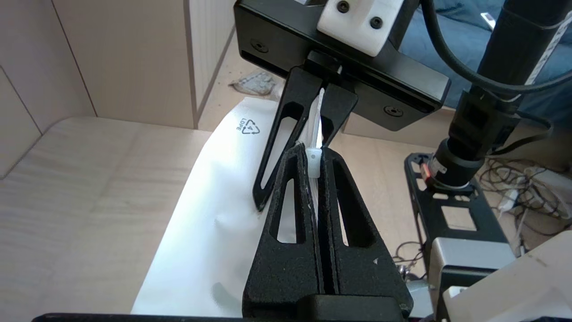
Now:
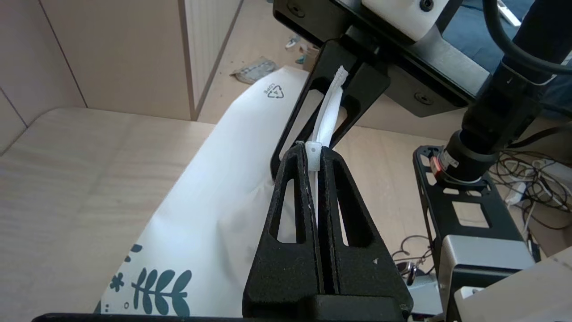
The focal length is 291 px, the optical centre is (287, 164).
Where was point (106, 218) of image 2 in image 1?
[116, 218]
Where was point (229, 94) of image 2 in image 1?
[226, 104]
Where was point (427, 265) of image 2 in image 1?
[419, 269]
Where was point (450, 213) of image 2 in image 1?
[439, 217]
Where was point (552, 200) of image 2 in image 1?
[543, 207]
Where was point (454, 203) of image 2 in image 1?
[443, 207]
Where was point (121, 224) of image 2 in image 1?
[131, 223]
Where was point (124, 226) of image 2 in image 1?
[133, 225]
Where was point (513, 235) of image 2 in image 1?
[499, 238]
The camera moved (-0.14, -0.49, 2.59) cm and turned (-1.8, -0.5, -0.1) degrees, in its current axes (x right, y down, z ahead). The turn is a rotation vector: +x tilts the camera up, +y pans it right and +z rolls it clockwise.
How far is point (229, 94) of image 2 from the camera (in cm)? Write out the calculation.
Match in image 1: (226, 104)
Lens distortion: small
With the camera's turn undone = (226, 104) rotated by (1.8, 0.5, 0.1) degrees = (228, 94)
Disparity in x = 228 - 229 = -1 px, too small to triangulate
Estimated depth: about 164.4 cm
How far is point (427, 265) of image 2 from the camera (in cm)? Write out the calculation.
Match in image 1: (419, 269)
Lens distortion: small
With the camera's turn undone = (419, 269) rotated by (1.8, 0.5, 0.1) degrees = (420, 259)
Disparity in x = 420 - 427 = -7 px, too small to triangulate
Estimated depth: about 53.5 cm
